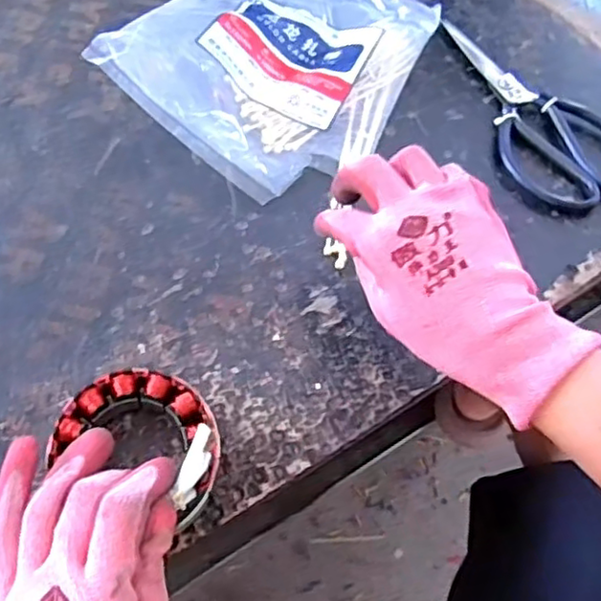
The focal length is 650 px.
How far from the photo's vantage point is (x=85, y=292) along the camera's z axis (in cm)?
39.9

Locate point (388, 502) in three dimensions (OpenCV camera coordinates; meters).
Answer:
(0.113, 0.273, 0.935)

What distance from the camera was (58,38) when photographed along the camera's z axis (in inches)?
19.47

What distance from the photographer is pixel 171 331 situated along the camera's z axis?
395 mm

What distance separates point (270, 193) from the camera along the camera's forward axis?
443 millimetres

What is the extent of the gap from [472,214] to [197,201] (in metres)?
0.196

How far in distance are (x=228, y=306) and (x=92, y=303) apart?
8.6 cm

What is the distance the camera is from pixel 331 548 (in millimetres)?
913

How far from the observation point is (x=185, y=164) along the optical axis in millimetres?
454

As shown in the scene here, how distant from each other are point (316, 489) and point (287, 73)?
0.480 m

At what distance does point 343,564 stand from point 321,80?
66.9cm

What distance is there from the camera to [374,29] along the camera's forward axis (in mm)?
508

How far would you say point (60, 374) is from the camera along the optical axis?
37.6 cm

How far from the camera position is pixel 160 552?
30.2 centimetres

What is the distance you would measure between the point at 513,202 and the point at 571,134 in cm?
7.8

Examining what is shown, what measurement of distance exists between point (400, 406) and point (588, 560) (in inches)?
5.29

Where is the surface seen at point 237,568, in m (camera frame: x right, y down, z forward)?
(-0.088, 0.342, 0.865)

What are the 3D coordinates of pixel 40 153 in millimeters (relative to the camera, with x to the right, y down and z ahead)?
(-191, -108, 446)
